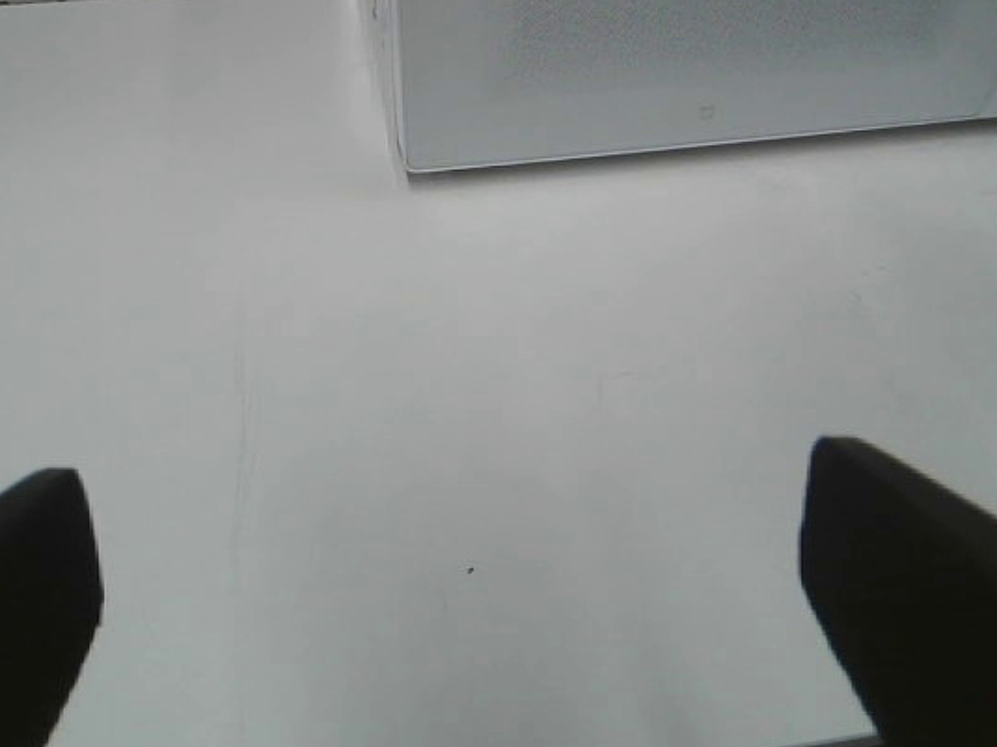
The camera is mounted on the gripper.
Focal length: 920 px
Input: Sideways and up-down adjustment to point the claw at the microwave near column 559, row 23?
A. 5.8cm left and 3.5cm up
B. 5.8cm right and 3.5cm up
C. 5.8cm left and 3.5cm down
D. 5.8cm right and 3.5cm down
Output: B
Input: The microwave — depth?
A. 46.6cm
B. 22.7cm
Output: A
